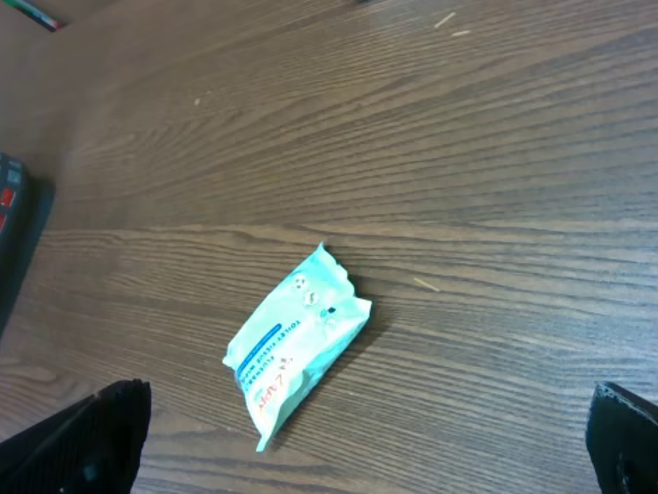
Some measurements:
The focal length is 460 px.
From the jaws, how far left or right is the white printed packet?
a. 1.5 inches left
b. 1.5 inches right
a.
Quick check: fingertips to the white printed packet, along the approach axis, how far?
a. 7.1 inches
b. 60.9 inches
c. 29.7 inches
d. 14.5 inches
a.
